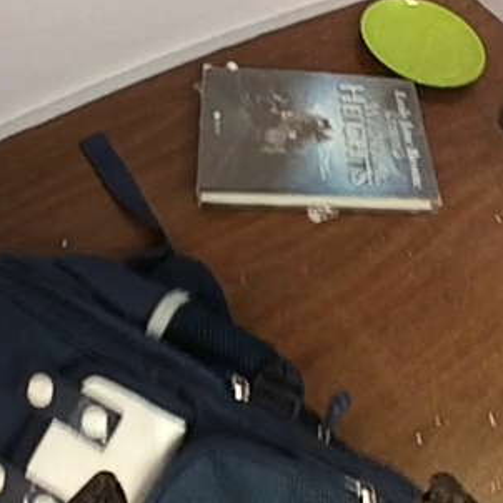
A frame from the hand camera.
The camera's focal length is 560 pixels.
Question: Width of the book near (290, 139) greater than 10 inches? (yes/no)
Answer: No.

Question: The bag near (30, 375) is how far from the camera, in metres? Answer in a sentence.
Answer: The camera sees the bag near (30, 375) at a depth of 0.289 metres.

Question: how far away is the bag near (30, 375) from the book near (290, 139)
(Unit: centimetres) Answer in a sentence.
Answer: As the crow flies, the book near (290, 139) to the bag near (30, 375) is 30.6 centimetres.

